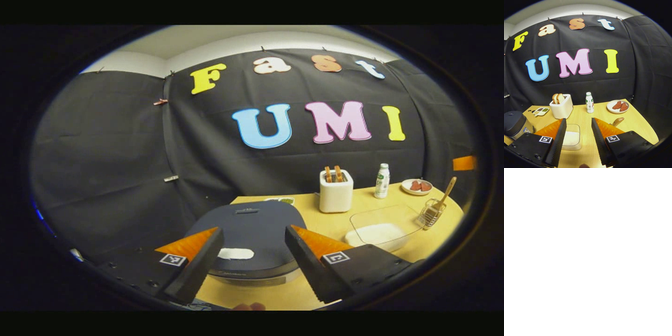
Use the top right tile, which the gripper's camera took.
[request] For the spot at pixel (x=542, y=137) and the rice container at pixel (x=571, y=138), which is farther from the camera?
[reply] the rice container at pixel (x=571, y=138)
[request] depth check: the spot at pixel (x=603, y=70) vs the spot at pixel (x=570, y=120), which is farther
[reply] the spot at pixel (x=603, y=70)
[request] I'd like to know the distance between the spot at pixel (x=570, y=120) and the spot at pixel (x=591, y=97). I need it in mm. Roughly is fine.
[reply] 267 mm
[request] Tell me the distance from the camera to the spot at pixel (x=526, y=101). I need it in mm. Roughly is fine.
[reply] 723 mm
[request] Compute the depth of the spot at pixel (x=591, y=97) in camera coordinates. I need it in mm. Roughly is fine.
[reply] 573 mm
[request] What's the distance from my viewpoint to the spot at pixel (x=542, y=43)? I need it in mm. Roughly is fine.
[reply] 637 mm
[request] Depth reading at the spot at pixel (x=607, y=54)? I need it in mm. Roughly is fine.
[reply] 770 mm
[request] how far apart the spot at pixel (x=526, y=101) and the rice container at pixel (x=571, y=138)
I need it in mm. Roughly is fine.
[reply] 839 mm
